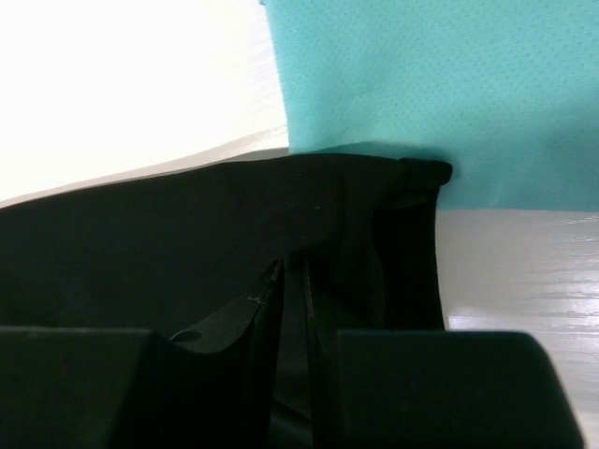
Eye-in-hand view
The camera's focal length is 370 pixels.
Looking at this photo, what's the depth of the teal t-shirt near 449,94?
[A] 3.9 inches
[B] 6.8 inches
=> [A]
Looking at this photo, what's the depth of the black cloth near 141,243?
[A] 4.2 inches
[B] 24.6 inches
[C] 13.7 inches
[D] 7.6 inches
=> [D]
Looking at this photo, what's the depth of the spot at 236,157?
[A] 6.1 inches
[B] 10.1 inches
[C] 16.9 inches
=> [A]
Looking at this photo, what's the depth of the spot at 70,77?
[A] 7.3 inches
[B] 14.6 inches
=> [A]
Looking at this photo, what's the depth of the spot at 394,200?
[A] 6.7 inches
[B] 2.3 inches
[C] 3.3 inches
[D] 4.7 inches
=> [D]
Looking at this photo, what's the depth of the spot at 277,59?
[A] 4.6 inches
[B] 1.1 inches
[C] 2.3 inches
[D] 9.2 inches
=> [A]
